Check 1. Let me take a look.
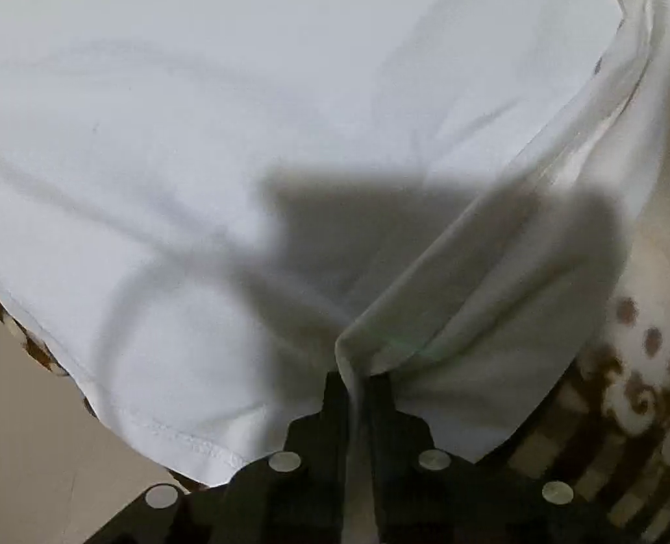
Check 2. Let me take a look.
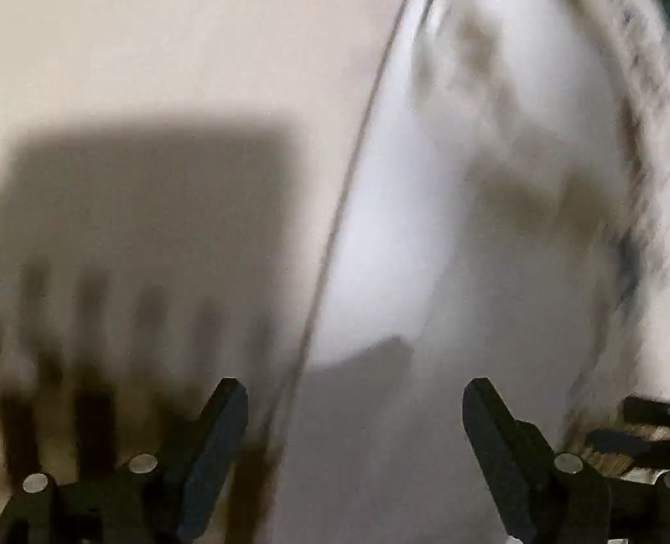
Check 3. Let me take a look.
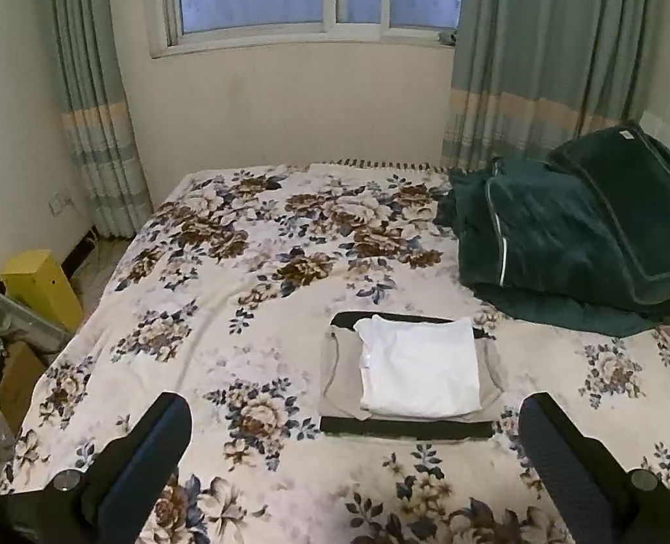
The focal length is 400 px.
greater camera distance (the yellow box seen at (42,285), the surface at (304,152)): surface at (304,152)
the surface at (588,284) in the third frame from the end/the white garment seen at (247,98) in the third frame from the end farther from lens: white garment seen at (247,98) in the third frame from the end
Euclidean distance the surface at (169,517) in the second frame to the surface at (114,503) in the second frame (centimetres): 1.1
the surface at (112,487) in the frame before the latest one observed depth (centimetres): 6.2
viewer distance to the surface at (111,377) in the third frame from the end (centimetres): 14.9
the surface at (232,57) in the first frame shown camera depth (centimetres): 14.4
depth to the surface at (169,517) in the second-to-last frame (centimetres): 6.1
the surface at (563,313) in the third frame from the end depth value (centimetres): 12.0
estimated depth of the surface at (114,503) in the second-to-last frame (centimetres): 5.8
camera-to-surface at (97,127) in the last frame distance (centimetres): 166.0
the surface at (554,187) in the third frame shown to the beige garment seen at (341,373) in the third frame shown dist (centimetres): 87.2
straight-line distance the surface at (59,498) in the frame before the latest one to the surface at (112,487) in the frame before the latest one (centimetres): 1.6
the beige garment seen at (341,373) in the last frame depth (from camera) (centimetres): 72.2
